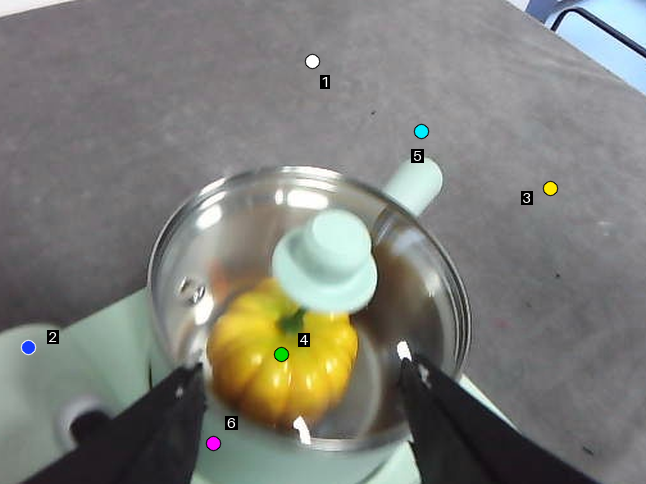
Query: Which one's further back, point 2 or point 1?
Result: point 1
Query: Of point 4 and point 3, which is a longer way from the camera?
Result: point 3
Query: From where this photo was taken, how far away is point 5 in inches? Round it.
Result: roughly 24 inches
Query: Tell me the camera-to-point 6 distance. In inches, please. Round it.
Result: roughly 10 inches
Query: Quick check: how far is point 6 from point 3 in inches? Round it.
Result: roughly 19 inches
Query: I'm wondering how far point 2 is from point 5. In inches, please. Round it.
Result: roughly 18 inches
